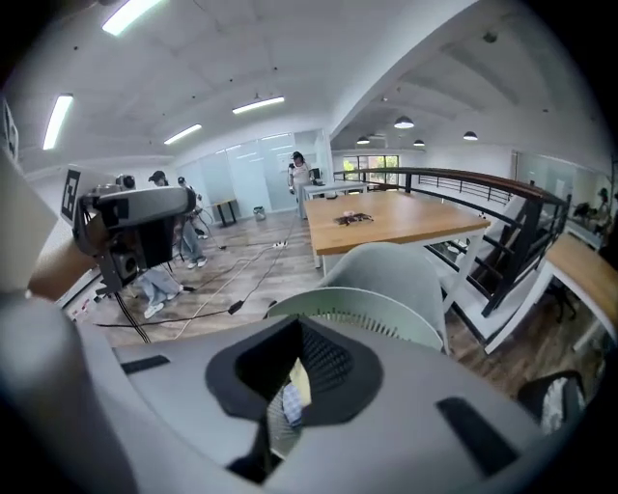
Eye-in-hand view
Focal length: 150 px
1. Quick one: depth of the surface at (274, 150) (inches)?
149.2 in
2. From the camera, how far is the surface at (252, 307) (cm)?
134.5 cm
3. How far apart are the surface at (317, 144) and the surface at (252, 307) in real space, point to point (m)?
4.514 m
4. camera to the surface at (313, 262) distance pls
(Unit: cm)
187.8 cm
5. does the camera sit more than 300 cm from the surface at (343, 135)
yes
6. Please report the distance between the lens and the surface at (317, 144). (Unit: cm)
382.8 cm
